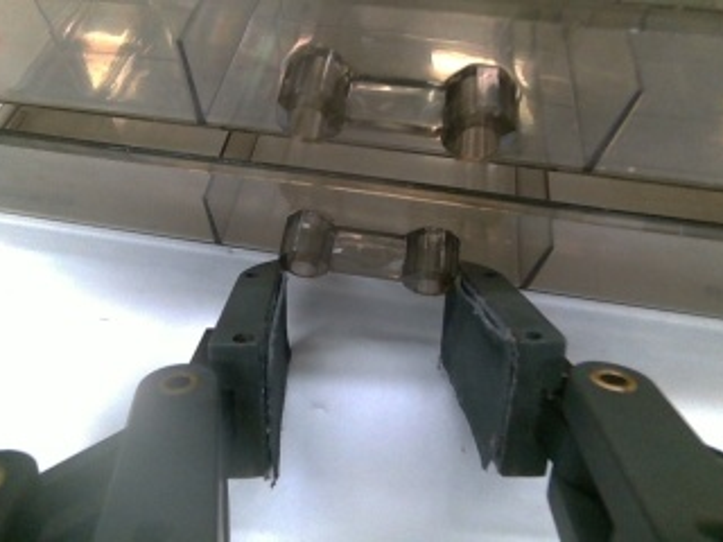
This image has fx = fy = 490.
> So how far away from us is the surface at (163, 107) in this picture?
74 mm
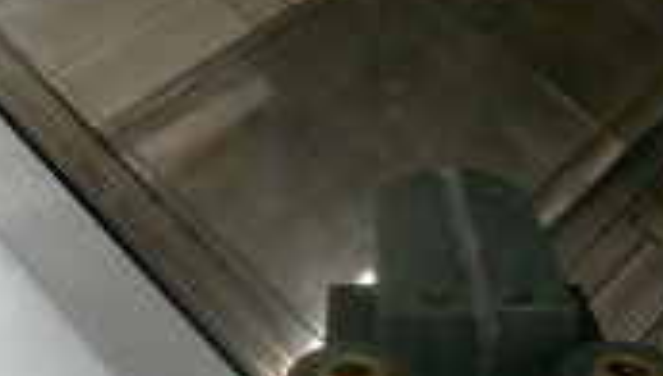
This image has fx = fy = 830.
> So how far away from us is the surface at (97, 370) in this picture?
212 mm
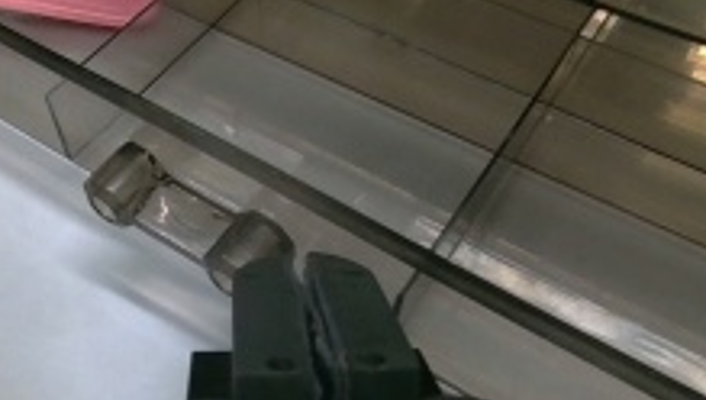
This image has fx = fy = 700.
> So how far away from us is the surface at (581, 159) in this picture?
148 mm
